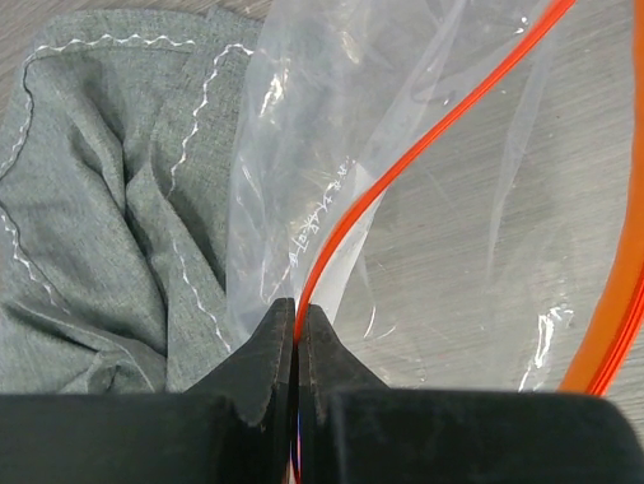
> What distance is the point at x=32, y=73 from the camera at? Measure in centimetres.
around 34.0 cm
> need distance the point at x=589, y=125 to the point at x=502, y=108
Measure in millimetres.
around 46 mm
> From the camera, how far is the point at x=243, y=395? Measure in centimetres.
around 7.9 cm
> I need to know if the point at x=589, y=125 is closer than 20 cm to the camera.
no
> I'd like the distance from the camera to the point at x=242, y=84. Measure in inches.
around 12.5 in
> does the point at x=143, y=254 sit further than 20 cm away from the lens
yes
